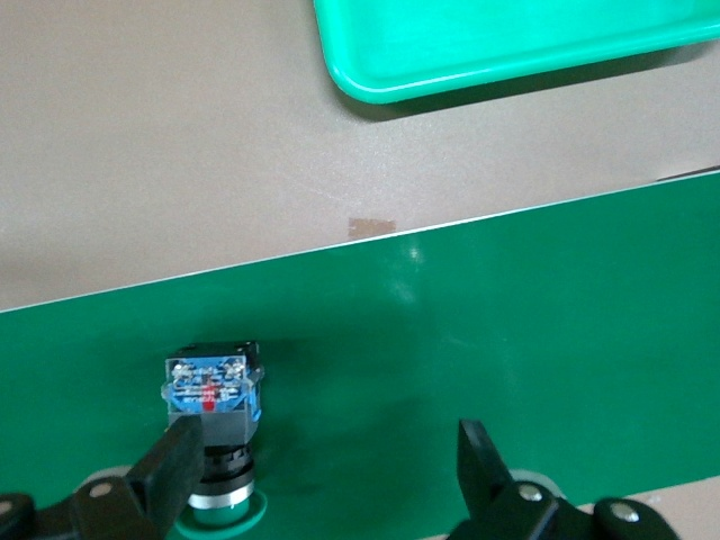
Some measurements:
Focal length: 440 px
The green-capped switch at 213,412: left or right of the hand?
Left, judging by the image.
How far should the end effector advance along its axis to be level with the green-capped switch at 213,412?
Roughly 1.3 cm.
